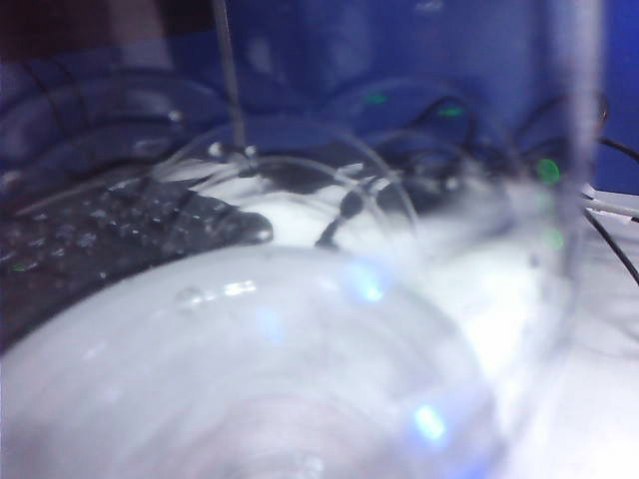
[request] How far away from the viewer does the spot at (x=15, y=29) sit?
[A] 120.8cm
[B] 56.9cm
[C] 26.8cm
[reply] [C] 26.8cm
